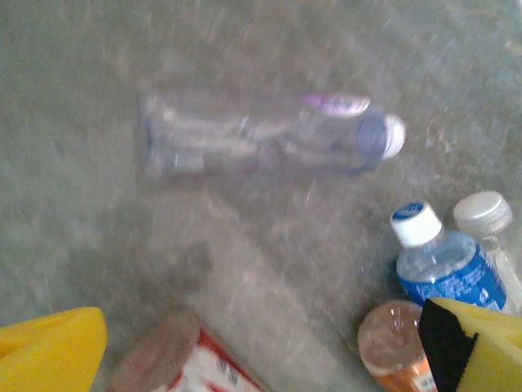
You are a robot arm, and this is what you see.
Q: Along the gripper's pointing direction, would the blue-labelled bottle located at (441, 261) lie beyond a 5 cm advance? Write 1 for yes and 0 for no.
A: 1
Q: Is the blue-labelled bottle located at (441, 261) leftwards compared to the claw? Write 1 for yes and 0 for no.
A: 0
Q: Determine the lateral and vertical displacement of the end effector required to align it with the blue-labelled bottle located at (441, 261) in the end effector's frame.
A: 12.8 cm right, 6.7 cm down
